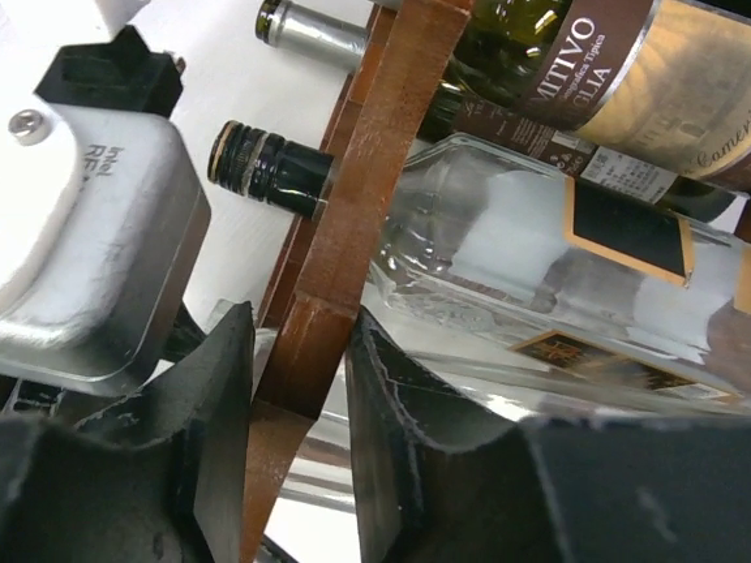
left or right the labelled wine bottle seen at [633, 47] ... right
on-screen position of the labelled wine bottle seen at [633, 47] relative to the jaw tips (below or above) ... above
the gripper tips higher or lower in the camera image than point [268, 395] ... higher
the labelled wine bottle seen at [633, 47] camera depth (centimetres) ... 20.0
